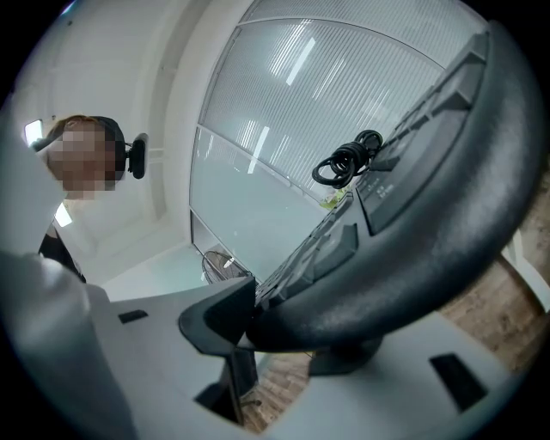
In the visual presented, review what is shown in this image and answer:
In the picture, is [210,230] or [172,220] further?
[172,220]

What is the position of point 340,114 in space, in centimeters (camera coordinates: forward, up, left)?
(49.8, 49.7, -29.4)

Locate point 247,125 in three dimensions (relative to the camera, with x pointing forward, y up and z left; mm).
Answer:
(767, 626, 221)

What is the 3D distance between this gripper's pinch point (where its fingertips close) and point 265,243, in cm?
96.7

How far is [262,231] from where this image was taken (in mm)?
1024

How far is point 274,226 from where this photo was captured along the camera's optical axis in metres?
0.947

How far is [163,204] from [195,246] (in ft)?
3.823

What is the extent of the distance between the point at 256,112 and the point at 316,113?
1.298 feet

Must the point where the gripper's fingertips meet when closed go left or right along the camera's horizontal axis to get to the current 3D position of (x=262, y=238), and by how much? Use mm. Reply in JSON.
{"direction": "left", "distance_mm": 133}

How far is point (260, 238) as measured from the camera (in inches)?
41.91

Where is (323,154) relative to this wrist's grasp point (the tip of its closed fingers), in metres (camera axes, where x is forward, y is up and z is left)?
(0.508, 0.381, -0.233)

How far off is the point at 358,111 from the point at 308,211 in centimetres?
59.3

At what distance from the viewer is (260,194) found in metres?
0.909

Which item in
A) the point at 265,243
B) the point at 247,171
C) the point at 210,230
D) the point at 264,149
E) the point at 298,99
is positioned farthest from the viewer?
the point at 210,230

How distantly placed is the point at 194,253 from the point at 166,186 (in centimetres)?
128.5

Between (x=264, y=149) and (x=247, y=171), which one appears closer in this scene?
(x=264, y=149)

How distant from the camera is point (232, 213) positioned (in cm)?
114.0

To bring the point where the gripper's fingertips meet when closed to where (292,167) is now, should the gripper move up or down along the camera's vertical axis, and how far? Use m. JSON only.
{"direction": "up", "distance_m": 0.347}

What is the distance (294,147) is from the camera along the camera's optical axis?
676 millimetres

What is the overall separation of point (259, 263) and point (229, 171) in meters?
0.866

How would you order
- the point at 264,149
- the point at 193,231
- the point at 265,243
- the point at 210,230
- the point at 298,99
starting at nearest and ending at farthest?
the point at 298,99 < the point at 264,149 < the point at 265,243 < the point at 210,230 < the point at 193,231

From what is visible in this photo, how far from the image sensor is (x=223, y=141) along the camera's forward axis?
35.75 inches

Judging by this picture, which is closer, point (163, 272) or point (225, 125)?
point (225, 125)

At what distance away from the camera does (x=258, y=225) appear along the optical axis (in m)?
1.025

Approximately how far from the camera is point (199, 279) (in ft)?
5.624

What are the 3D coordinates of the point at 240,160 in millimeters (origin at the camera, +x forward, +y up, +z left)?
(896, 426, 291)

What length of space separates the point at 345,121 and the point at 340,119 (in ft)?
0.093
